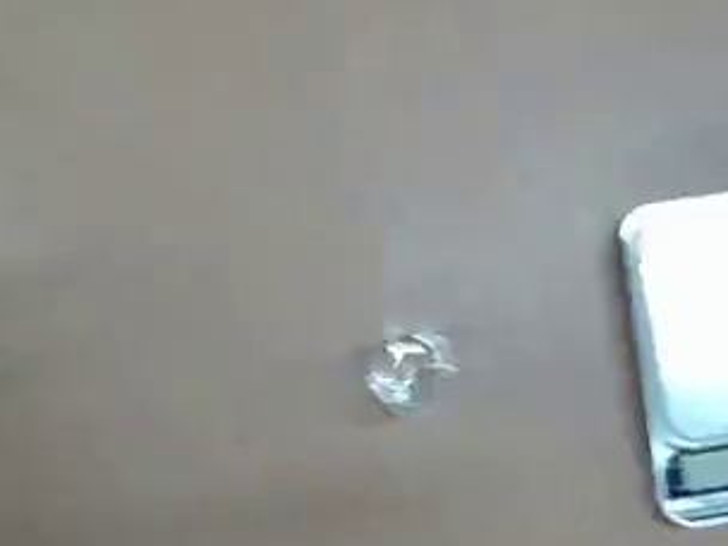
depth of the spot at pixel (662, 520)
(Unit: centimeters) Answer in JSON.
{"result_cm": 57.3}
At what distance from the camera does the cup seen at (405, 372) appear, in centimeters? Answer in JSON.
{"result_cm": 59.1}
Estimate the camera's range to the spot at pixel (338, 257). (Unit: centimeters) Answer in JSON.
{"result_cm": 60.0}
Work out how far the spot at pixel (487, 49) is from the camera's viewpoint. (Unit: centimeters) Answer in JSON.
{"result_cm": 60.3}
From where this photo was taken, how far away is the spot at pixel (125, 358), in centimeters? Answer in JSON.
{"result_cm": 60.5}
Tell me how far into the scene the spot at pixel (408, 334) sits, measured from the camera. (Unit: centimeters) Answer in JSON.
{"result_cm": 59.4}
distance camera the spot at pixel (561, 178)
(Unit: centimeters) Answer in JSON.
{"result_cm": 59.5}
